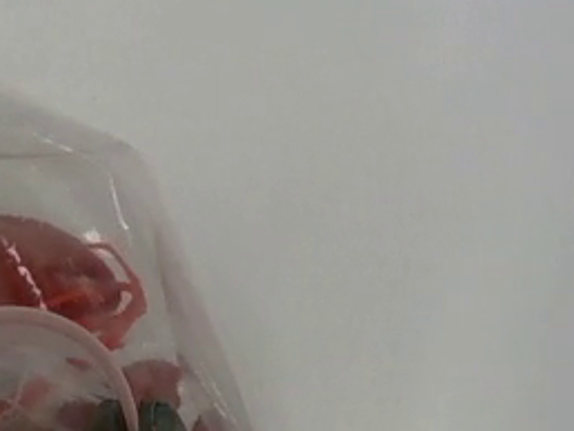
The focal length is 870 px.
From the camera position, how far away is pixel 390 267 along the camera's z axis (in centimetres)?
33.9

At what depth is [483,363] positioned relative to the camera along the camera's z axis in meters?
0.339

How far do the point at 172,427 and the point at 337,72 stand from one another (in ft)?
0.839

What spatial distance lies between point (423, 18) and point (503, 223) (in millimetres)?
94

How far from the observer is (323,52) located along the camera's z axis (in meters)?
0.364

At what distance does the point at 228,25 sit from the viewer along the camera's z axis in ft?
1.155

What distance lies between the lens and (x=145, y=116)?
324 millimetres

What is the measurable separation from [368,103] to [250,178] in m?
0.064

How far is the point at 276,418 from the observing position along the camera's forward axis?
0.300m

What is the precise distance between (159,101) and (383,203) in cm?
9.5

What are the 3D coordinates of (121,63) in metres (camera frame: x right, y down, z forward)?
(-0.062, -0.057, 0.328)

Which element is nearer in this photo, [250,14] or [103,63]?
[103,63]

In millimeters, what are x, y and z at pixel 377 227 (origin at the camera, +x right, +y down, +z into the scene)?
(33, 5, 343)

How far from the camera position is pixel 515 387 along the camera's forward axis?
340 mm

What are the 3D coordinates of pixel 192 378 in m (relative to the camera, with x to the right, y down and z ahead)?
(-0.032, 0.055, 0.291)

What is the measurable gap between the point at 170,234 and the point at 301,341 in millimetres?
61

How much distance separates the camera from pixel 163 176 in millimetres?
318

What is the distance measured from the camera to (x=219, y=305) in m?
0.307
